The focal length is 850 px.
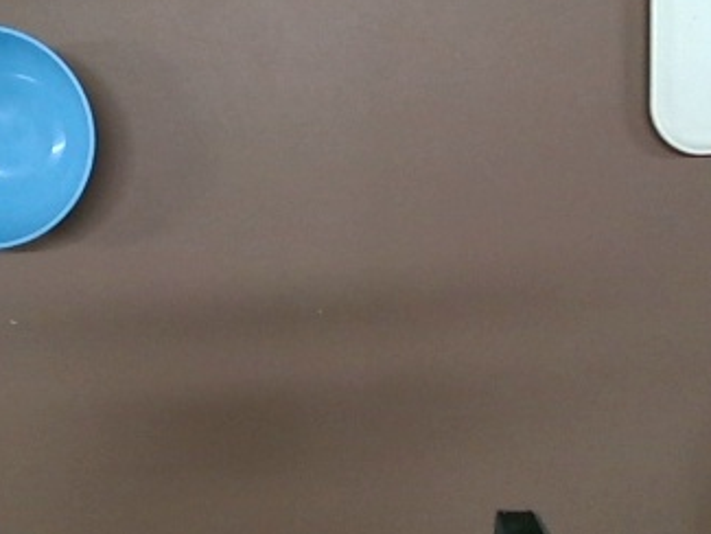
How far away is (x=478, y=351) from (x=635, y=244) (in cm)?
12.7

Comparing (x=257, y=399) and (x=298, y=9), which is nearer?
(x=298, y=9)

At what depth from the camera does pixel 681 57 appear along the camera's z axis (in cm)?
56.1

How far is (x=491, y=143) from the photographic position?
562 mm

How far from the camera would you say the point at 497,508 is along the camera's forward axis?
599mm

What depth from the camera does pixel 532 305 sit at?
580 millimetres

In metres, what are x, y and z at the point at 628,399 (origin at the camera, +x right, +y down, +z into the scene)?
(0.185, 0.089, 0.595)

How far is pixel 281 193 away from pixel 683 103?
10.69 inches

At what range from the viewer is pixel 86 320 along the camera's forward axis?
1.836 ft

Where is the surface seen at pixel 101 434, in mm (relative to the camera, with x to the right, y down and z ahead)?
(-172, 113, 572)

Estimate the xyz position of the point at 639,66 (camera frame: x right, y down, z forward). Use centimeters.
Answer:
(18.6, -13.2, 56.1)

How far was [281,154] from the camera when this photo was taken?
552mm

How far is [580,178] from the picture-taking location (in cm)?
57.0

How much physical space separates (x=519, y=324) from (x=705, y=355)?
13.0 cm

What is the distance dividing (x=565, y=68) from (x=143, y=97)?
0.277 meters

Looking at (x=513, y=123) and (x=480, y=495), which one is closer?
(x=513, y=123)

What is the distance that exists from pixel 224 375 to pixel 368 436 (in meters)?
0.106

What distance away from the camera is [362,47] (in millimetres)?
546

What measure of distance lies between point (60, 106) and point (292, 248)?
17.5cm

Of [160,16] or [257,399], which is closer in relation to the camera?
[160,16]

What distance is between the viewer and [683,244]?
1.908 feet
